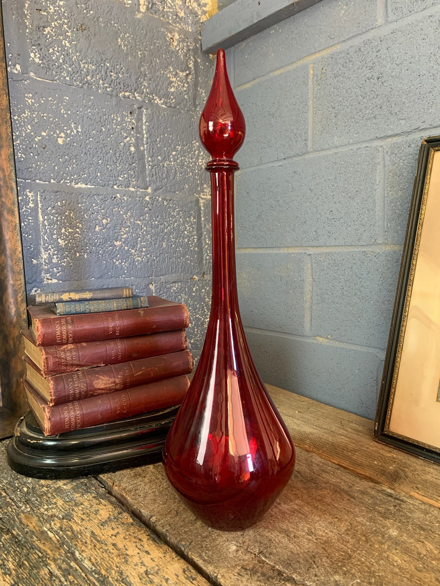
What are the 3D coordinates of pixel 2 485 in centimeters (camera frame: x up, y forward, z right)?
(-27, 55, -30)

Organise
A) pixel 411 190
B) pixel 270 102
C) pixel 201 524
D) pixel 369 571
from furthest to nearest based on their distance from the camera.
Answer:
1. pixel 270 102
2. pixel 411 190
3. pixel 201 524
4. pixel 369 571

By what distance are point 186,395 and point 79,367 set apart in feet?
0.69

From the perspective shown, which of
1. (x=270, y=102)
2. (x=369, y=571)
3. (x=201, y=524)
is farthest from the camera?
(x=270, y=102)

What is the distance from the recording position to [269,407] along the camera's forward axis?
0.44 meters

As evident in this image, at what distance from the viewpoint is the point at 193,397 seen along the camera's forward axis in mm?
445

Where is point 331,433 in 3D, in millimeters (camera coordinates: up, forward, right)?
(-247, 700, 197)

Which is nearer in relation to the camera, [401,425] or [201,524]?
[201,524]

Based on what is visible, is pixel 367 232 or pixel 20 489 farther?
pixel 367 232

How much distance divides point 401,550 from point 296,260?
595mm

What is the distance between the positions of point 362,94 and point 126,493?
78 cm

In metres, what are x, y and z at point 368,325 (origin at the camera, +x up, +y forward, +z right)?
(-0.06, 0.78, 0.29)

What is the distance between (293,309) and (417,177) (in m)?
0.39

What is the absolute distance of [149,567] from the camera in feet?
1.31

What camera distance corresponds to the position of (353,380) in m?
0.82

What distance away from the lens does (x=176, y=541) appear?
0.43 m

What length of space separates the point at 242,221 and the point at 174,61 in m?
0.41

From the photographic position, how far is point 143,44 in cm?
90

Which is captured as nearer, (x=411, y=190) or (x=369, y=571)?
(x=369, y=571)

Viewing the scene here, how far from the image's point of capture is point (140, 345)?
0.63 meters

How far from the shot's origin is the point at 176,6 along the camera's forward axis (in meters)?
0.95

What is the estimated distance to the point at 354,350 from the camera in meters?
0.81

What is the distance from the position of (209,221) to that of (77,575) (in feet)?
2.72
